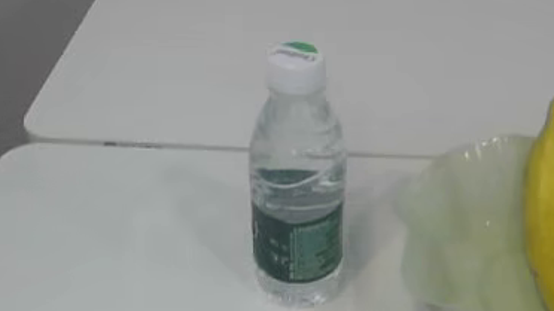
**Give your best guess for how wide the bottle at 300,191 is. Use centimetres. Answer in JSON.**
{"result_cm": 5.5}

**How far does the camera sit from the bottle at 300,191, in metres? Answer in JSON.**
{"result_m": 0.412}

